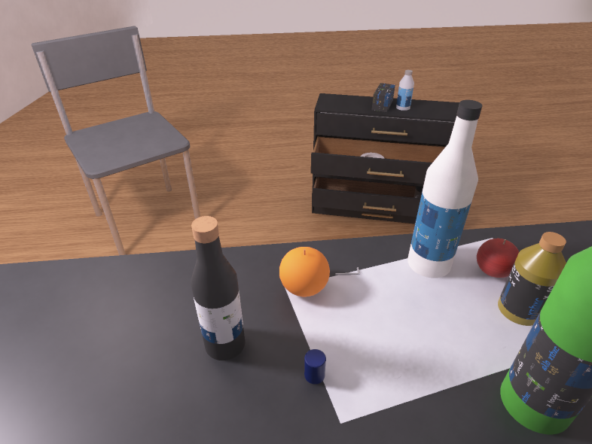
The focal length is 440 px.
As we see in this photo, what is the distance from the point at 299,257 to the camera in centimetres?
69.4

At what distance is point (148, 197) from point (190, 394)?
1927mm

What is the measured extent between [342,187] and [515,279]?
1591mm

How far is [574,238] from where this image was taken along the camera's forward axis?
84.4cm

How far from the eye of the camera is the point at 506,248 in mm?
728

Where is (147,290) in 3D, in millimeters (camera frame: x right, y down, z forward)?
(-251, 115, 743)

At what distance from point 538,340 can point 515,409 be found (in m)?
0.122

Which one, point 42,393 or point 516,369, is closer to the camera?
point 516,369

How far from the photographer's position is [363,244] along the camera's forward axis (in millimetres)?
832

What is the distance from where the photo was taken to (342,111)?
189.1 centimetres

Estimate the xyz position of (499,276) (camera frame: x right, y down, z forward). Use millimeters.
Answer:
(342, 92, 739)

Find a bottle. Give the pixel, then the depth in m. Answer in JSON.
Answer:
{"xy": [216, 293], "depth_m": 0.549}

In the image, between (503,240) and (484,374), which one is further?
(503,240)

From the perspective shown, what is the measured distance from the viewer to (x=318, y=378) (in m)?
0.598

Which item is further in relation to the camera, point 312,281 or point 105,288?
point 105,288

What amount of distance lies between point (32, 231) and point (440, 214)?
2.112 m

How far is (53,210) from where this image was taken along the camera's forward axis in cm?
228.6

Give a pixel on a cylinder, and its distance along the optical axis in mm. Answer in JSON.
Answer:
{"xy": [315, 366], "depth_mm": 580}

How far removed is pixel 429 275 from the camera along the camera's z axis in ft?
2.490
